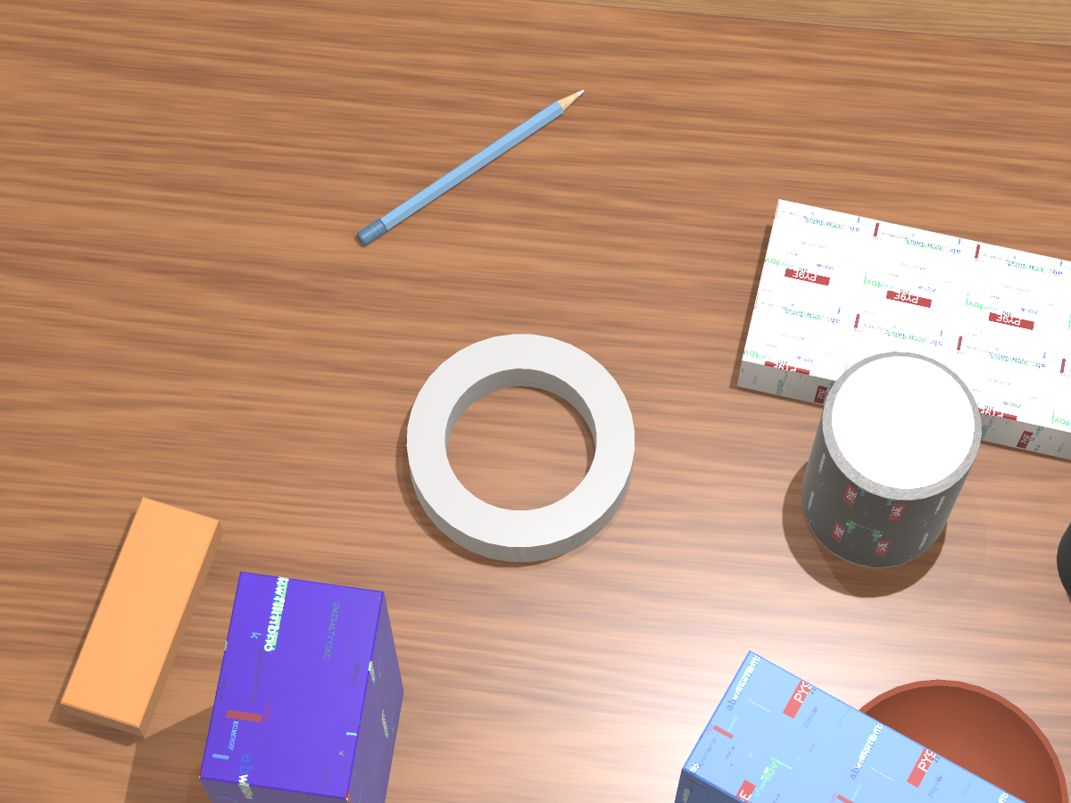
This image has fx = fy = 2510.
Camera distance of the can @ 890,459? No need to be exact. 1.2 meters
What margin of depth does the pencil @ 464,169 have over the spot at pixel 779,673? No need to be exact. 0.4 meters
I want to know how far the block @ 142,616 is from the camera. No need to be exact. 1.2 meters
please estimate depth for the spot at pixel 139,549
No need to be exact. 1.2 meters
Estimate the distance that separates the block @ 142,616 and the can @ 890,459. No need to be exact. 0.4 meters
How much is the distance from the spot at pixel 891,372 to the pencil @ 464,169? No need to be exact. 0.3 meters
